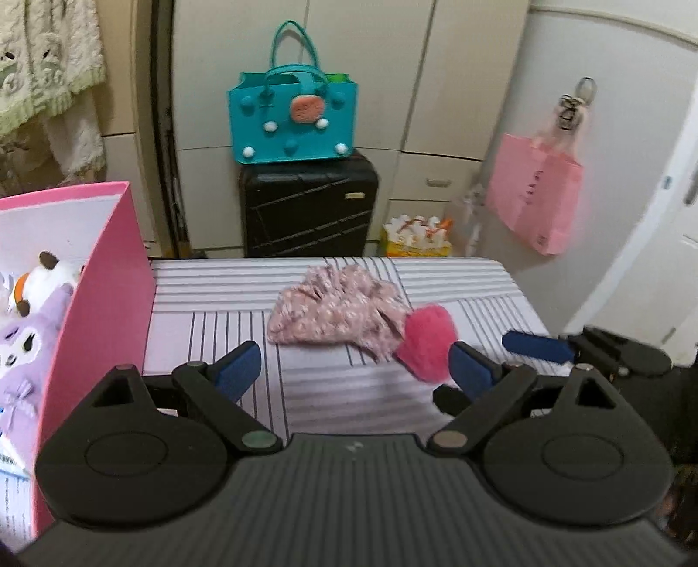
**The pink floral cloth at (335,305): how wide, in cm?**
5 cm, roughly.

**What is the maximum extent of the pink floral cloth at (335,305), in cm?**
About 9 cm.

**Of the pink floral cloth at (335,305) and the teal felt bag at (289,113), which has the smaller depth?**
the pink floral cloth

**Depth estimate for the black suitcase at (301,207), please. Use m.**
Roughly 0.77 m.

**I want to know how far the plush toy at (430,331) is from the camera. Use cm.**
The depth is 23 cm.

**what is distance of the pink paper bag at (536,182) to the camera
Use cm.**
76 cm or so.

